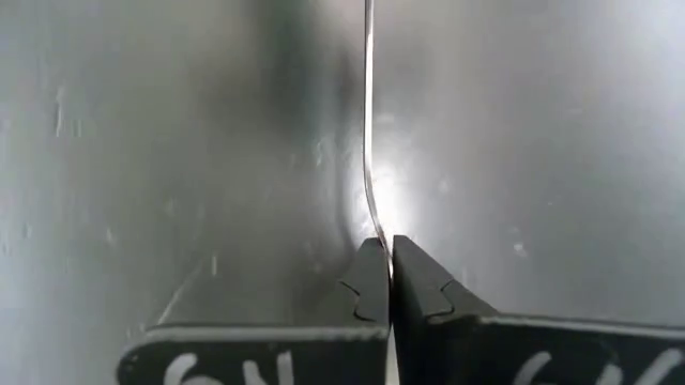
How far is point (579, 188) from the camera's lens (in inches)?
6.08

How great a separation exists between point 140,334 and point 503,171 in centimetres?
16.3

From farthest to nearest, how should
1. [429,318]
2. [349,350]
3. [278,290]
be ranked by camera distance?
[278,290], [429,318], [349,350]

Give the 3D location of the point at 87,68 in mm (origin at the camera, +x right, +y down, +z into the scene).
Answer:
(-111, -53, 147)

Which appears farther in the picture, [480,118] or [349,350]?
[480,118]

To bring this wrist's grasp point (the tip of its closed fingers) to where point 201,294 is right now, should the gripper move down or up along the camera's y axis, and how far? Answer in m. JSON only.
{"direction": "down", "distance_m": 0.021}

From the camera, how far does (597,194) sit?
0.155 m

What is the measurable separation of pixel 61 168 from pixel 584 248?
0.730ft

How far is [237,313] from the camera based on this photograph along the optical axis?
135 mm

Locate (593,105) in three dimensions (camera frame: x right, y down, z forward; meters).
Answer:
(0.115, -0.041, 0.162)

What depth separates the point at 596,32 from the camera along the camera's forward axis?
6.62 inches

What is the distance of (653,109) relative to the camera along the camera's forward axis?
0.163m

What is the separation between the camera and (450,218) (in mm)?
148

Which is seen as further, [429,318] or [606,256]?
[606,256]

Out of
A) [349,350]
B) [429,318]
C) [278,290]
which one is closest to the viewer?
[349,350]

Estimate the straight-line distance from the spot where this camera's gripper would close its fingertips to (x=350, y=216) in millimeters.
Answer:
38

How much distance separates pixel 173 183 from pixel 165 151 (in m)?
0.014

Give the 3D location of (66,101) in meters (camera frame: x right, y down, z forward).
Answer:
(-0.118, -0.039, 0.144)

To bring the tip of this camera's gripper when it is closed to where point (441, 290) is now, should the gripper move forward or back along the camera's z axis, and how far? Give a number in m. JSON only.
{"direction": "back", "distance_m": 0.039}

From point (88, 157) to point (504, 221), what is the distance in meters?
0.176

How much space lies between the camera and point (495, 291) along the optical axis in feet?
0.473

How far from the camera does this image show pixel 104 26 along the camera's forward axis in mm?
150

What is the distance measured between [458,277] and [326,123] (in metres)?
0.086

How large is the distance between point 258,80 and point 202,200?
57 mm

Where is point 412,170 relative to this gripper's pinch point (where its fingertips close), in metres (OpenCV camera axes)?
(0.017, -0.028, 0.041)

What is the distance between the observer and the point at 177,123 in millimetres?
146
